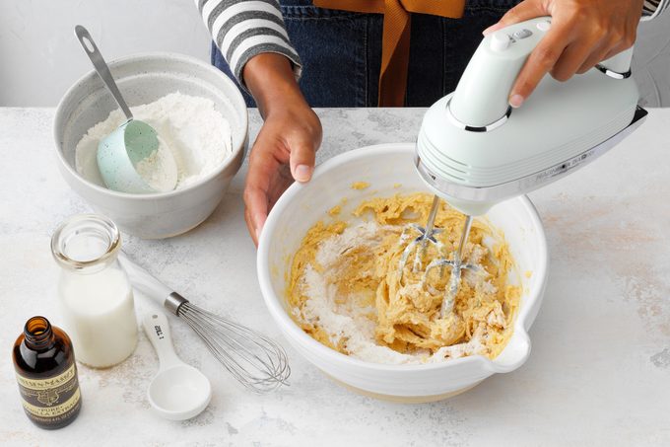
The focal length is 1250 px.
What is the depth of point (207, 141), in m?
1.273
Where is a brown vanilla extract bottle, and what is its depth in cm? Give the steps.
Position in the image: (46, 374)
Endpoints: (35, 317), (57, 427)
Apparent size = √((57 - 35)² + (427 - 317)²) = 112 px
Actual size ≈ 9.4 cm
Distance from the camera = focal length × actual size / apparent size = 1250 × 9.4 / 112 = 104.9 cm
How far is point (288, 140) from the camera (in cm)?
122.3
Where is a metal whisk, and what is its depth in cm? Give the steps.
Position in the image: (220, 335)
Endpoints: (119, 260), (287, 384)
Apparent size = √((287 - 119)² + (384 - 260)²) = 209 px
Actual size ≈ 19.3 cm
Distance from the camera = focal length × actual size / apparent size = 1250 × 19.3 / 209 = 115.4 cm
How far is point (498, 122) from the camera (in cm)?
99.1
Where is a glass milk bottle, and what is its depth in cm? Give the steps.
Position in the image: (95, 291)
Endpoints: (81, 216), (108, 366)
Apparent size = √((108 - 81)² + (366 - 216)²) = 152 px
Actual size ≈ 13.3 cm
Distance from the camera = focal length × actual size / apparent size = 1250 × 13.3 / 152 = 109.4 cm
